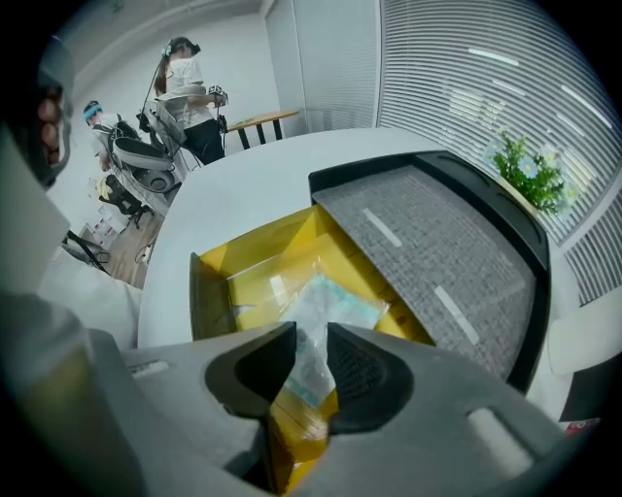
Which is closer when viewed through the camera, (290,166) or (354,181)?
(354,181)

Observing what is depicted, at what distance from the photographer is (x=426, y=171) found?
0.140 m

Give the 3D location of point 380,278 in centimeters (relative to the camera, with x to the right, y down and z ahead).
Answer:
(6.7, 2.8, 13.7)

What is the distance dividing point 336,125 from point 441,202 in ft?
4.763

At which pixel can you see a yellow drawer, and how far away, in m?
(255, 253), 0.144 m

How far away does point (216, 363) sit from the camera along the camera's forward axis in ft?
0.145

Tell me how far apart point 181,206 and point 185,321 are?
0.938 feet

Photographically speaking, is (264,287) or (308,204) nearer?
(264,287)

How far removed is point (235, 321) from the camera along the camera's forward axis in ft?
0.403

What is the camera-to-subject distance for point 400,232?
0.312ft

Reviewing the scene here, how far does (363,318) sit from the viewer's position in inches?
4.52

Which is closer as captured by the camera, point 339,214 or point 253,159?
point 339,214

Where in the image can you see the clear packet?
(334, 300)

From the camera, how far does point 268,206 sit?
0.731 feet

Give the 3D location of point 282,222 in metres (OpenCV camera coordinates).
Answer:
(-0.028, -0.025, 0.133)

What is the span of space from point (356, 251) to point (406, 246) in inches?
2.77

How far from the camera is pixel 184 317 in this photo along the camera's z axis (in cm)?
12.7

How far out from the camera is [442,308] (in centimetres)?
6.2

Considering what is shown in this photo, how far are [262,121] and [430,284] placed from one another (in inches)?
65.72
